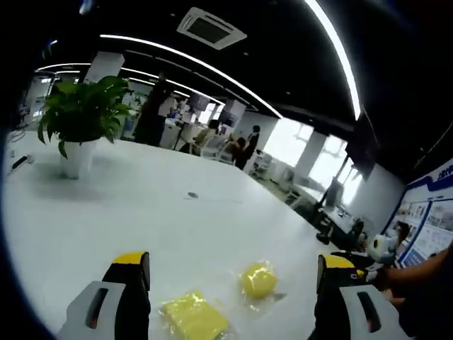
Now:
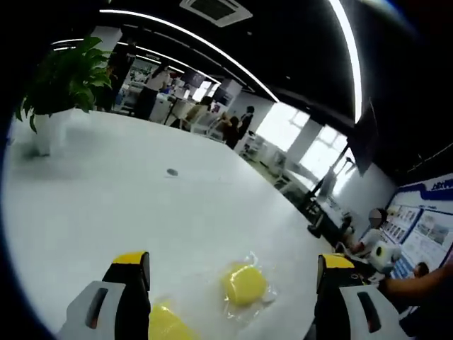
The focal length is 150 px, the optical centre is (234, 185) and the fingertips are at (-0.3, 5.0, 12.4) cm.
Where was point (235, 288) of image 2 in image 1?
[253, 282]
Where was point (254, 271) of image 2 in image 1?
[268, 269]
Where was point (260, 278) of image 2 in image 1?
[272, 274]
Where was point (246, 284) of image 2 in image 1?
[262, 279]
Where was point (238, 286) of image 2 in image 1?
[255, 281]
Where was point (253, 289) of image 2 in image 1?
[267, 283]
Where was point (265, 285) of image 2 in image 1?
[276, 280]
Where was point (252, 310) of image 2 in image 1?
[266, 301]
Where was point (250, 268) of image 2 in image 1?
[265, 267]
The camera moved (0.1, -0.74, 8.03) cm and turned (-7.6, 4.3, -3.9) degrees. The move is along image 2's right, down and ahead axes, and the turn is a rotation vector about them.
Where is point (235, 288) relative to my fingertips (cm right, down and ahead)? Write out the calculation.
Same point in image 1: (253, 282)
Lens distortion: large, but it has little effect on this depth
With the camera's turn undone = (253, 282) rotated by (7.6, -4.3, 3.9) degrees = (235, 256)
Disparity in y = 256 - 288 = -32 px
Pixels from centre = 256 - 185 = 71 px
Depth = (focal length × move down - pixels from centre × move ahead) / disparity = (150 × (-0.74) - 71 × 8.03) / (-32) = (-111 - 570.13) / (-32) = -681.13 / (-32) = 21.3 cm
Right of the camera ≈ 0.2 cm
Down from the camera ≈ 17.7 cm
Offset = (right, down, depth) - fingertips = (0.2, 17.7, 21.3) - (-0.3, 5.0, 12.4) = (0.5, 12.7, 8.9) cm
If I closed now, would that point be between the fingertips? no
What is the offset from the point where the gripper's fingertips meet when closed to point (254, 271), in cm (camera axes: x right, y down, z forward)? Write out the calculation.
Same point in image 1: (268, 269)
Lens distortion: too large to triangulate
Depth ≈ 25.3 cm
Right of the camera ≈ 3.9 cm
Down from the camera ≈ 16.7 cm
Offset = (right, down, depth) - fingertips = (3.9, 16.7, 25.3) - (-0.3, 5.0, 12.4) = (4.2, 11.7, 12.9) cm
If I closed now, would that point be between the fingertips? no
